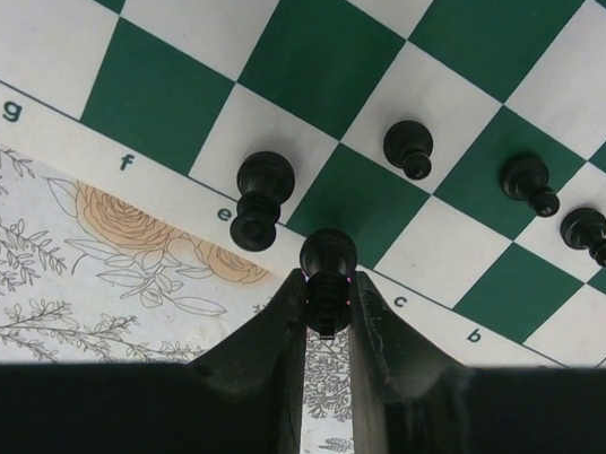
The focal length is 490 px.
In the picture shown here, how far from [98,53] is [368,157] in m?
0.088

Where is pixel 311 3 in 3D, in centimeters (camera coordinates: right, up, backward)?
(0.3, 6.3, -13.7)

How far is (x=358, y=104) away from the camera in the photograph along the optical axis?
0.151m

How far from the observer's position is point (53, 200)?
0.175m

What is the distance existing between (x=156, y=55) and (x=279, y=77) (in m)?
0.037

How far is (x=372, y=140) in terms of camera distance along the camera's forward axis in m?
0.157

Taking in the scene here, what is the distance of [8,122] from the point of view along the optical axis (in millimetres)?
160

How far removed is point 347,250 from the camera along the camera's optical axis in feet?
0.518

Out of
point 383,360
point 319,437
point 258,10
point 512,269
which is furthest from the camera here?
point 319,437

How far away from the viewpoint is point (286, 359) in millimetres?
80

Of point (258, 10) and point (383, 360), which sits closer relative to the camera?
point (383, 360)

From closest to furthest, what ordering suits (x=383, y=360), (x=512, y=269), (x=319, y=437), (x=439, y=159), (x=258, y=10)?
(x=383, y=360) → (x=258, y=10) → (x=439, y=159) → (x=512, y=269) → (x=319, y=437)

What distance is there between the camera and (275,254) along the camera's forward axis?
18.1 cm

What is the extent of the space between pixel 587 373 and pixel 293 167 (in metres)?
0.136

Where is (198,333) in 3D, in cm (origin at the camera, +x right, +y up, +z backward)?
(-4.2, -4.4, -20.4)

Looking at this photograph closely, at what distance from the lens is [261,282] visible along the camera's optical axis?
0.621 feet

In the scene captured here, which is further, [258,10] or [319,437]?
[319,437]

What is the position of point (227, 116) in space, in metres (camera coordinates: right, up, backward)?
(-0.023, 0.035, -0.155)

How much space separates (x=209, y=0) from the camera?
139 mm

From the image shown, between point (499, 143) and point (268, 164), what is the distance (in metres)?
0.075

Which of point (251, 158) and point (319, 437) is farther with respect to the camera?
point (319, 437)

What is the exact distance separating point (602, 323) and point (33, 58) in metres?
0.225

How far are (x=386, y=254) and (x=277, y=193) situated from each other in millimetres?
51
